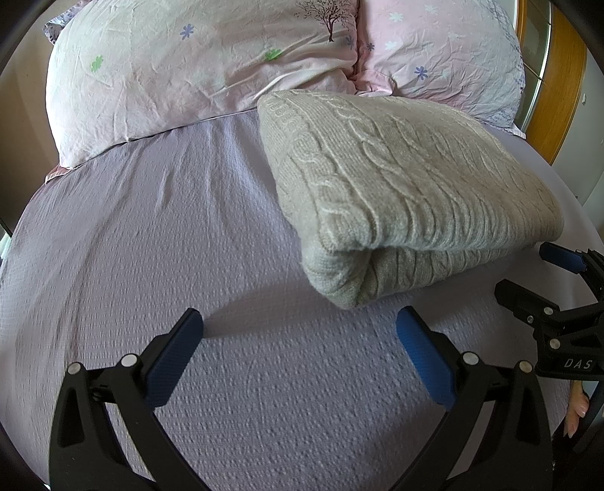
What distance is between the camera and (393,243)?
0.255ft

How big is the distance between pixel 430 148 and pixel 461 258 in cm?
6.1

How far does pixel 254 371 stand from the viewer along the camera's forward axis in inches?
3.64

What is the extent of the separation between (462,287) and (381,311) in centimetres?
6.0

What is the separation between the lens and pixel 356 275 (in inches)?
3.45

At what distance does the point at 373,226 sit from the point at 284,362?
0.070 metres

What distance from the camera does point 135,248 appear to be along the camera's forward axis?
0.131 metres

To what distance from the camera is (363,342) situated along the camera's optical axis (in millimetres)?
101

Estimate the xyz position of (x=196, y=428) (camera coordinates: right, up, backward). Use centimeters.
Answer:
(-4.7, -8.2, -7.3)

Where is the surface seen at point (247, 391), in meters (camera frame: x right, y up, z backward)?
(-0.024, -0.064, -0.087)

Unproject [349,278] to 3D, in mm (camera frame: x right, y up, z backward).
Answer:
(18, -13, -86)

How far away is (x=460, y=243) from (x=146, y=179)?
242mm

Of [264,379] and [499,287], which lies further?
[499,287]

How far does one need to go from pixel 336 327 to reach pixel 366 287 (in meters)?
0.027

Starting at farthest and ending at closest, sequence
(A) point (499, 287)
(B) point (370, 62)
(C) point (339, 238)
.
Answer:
(B) point (370, 62) > (A) point (499, 287) > (C) point (339, 238)

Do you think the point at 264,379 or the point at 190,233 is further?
the point at 190,233

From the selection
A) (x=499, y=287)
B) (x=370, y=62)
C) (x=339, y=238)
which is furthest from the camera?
(x=370, y=62)

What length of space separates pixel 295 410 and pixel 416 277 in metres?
0.083

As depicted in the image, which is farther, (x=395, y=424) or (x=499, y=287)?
(x=499, y=287)

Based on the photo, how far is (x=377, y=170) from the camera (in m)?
0.085

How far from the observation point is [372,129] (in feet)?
0.327

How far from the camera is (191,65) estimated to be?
19.1 centimetres

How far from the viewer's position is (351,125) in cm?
10.2
